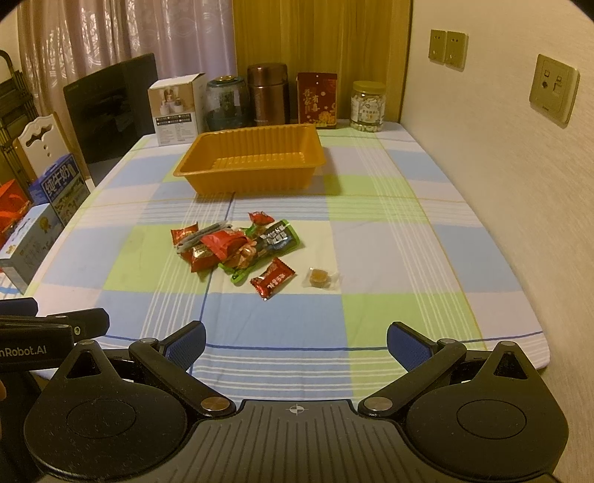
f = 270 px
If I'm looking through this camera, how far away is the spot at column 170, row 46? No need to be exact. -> 45 in
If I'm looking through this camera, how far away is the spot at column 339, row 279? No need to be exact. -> 14 in
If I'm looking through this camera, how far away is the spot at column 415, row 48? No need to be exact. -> 22 in
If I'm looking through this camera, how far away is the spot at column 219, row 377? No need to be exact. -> 10 in
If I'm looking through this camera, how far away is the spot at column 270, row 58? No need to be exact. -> 25 in
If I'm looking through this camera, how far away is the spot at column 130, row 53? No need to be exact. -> 43 in
